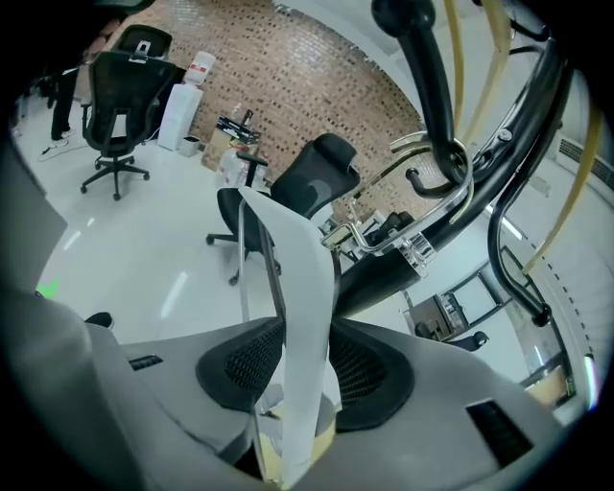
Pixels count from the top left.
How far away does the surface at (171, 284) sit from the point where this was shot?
Maybe 3.7 feet.
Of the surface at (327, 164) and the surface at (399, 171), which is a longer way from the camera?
I think the surface at (399, 171).
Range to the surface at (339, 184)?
Around 4.6 feet.
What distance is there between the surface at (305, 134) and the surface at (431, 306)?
It's about 17.5 feet.
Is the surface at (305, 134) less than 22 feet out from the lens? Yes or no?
yes
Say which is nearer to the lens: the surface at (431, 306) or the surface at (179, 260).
It looks like the surface at (179, 260) is nearer.
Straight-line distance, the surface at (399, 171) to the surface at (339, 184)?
Just about 10.3 feet.
